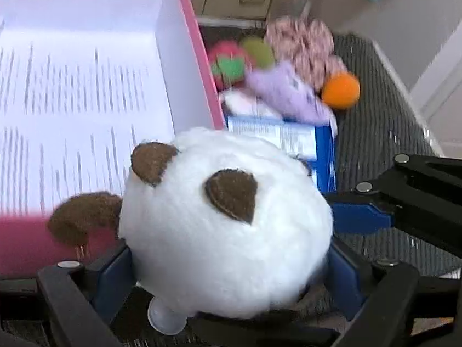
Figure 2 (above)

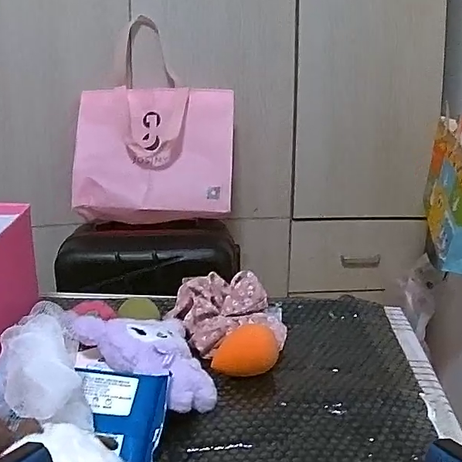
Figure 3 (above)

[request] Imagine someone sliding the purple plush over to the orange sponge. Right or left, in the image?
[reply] Right
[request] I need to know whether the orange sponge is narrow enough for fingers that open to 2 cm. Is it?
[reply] No
